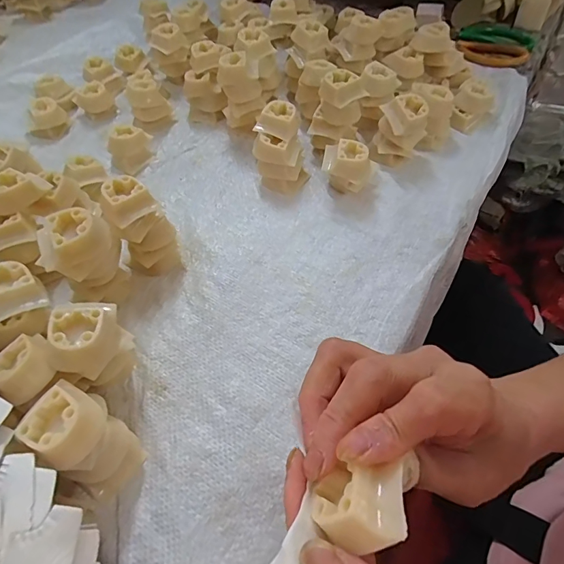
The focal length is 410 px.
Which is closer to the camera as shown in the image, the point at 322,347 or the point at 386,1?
the point at 322,347

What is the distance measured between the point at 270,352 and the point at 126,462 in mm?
124

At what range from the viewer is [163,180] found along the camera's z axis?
44.2 cm

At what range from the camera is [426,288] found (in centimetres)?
35.2

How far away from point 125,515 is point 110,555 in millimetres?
22

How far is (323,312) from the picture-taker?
341 millimetres

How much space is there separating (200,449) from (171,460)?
0.80 inches

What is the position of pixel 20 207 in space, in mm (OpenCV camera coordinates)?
(-214, -61, 336)

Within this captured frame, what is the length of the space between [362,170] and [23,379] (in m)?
0.32

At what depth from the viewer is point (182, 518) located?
255 millimetres

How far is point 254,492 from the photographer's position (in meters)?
0.26

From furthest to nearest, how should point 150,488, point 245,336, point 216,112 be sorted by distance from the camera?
point 216,112 → point 245,336 → point 150,488

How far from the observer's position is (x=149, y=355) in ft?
1.05

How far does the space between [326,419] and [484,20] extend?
71.0cm

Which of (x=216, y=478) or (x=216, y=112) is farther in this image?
(x=216, y=112)

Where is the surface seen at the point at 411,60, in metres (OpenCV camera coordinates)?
(0.153, -0.263, 0.488)

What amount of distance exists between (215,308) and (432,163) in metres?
0.28

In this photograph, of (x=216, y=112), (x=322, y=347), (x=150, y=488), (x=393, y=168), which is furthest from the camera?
(x=216, y=112)

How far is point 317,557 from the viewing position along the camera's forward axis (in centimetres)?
14.6

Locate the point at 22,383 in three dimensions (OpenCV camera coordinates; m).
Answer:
(-0.154, 0.060, 0.245)

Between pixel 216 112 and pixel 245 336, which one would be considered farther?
pixel 216 112

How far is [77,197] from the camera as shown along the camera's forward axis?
0.37m

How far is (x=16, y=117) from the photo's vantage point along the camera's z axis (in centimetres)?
51.8
